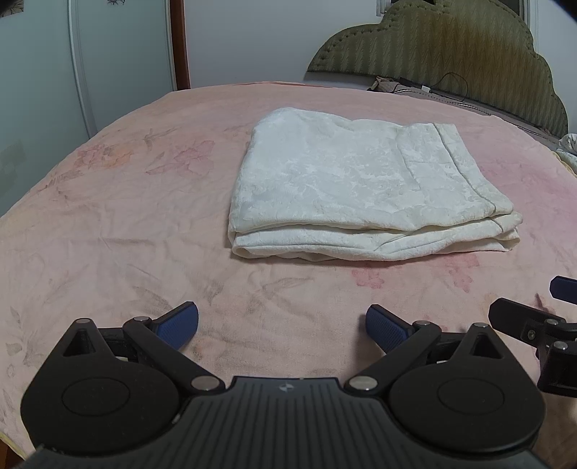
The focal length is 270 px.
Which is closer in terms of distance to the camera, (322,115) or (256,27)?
(322,115)

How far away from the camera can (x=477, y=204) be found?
0.223 metres

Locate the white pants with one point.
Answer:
(361, 187)

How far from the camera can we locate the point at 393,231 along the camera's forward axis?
0.207 metres

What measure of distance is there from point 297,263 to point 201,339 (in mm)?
90

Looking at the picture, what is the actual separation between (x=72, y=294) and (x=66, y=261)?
0.049 m

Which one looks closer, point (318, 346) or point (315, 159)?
point (318, 346)

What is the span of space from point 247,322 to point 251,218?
8.0cm

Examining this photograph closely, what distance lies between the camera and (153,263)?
19.8 cm

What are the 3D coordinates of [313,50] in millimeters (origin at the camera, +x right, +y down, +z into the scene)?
(153, -1154, 1289)

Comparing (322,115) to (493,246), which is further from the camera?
(322,115)

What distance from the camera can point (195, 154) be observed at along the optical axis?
13.40 inches

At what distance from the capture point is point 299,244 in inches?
7.83

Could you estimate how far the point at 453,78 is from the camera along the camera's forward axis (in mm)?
1156

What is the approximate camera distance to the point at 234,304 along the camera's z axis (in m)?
0.174

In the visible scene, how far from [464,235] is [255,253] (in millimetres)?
183

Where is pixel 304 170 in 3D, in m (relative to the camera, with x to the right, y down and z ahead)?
(0.017, -0.073, 0.258)

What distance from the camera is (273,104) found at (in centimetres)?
53.4
